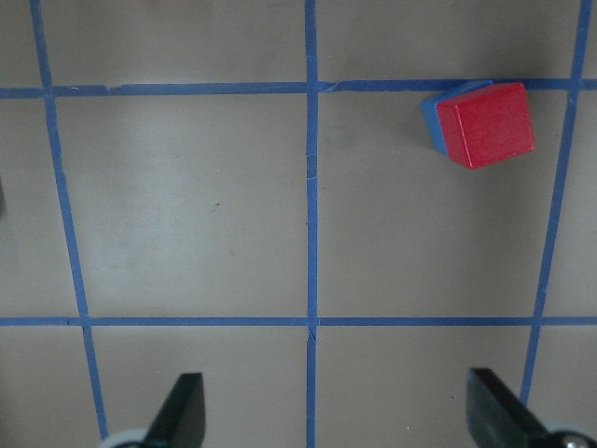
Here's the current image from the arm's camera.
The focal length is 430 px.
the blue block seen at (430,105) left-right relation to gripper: Right
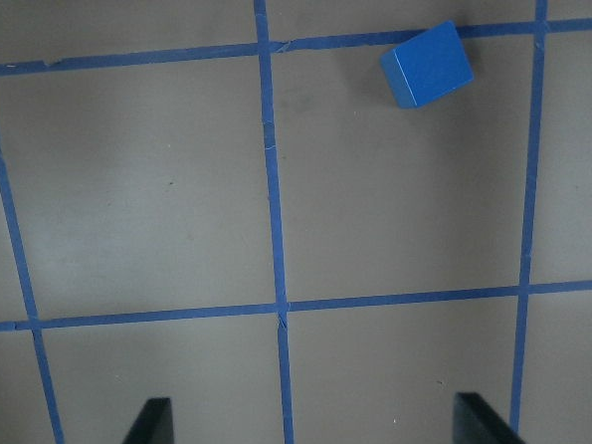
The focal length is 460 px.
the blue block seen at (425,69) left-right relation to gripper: Right
